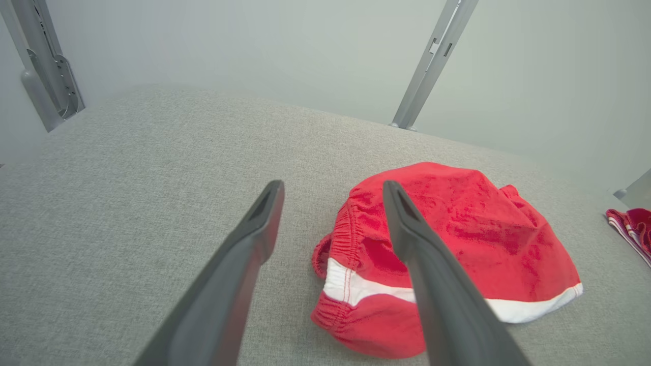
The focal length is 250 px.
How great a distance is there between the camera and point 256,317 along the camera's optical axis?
0.610 feet

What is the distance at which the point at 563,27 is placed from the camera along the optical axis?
61.2 centimetres

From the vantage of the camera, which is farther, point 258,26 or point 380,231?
point 258,26

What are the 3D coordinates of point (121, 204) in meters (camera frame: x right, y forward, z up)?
(-0.187, 0.223, -0.027)

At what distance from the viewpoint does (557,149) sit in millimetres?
863

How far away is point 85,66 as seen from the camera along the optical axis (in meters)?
0.668

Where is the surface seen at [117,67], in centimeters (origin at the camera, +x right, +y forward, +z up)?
(-58.5, 67.7, 30.5)

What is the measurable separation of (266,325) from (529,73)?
91.8 cm

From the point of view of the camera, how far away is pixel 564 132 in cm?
81.7

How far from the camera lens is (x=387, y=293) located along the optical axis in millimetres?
177

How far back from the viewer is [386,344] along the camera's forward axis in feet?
0.512

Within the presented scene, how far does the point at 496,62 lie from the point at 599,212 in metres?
0.460

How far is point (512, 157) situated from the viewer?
510mm

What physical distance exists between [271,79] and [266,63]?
4.4 centimetres

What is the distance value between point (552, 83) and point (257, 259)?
996mm

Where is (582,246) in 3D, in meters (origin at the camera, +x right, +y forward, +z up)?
(0.372, 0.336, -0.103)

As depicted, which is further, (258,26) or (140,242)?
(258,26)

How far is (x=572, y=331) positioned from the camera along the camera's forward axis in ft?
0.777

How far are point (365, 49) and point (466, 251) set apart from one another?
59.9cm

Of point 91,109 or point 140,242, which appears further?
point 91,109

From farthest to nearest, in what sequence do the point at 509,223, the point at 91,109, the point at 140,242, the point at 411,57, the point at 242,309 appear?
the point at 411,57, the point at 91,109, the point at 509,223, the point at 140,242, the point at 242,309

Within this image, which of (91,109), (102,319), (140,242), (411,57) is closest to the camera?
(102,319)

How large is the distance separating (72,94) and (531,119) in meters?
1.449
